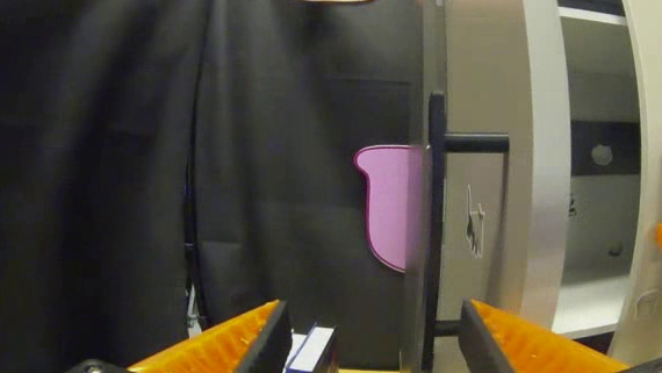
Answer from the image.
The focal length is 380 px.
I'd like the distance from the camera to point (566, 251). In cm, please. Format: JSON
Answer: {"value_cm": 59.5}
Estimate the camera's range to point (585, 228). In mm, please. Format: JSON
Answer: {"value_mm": 584}
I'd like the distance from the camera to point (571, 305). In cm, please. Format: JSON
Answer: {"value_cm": 43.9}
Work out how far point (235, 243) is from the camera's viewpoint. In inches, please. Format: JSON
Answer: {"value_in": 26.8}
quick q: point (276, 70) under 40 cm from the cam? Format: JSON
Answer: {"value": false}
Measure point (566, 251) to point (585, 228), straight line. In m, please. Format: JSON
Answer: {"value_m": 0.064}
